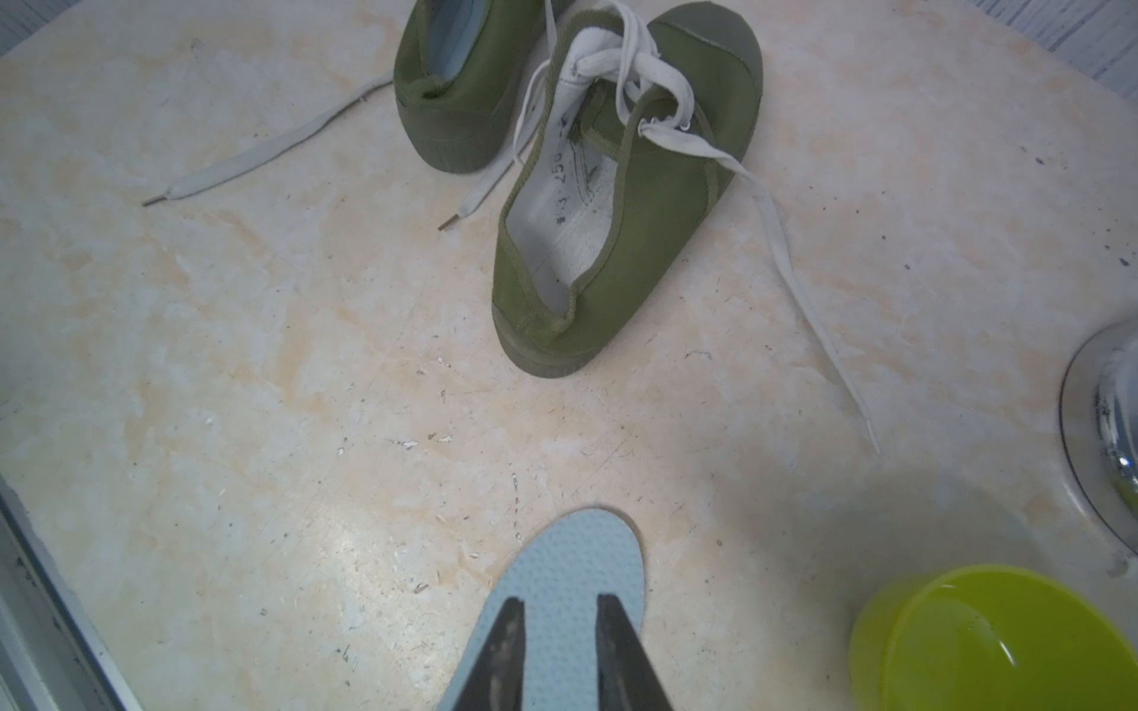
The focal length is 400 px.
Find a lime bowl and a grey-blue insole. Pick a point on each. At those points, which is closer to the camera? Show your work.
Lime bowl: at (969, 638), depth ≈ 20.3 cm
Grey-blue insole: at (448, 60), depth ≈ 24.5 cm
Depths: 20.3 < 24.5
Closer to the camera: lime bowl
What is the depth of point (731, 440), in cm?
23.5
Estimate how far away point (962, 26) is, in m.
0.29
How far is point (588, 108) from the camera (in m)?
0.22
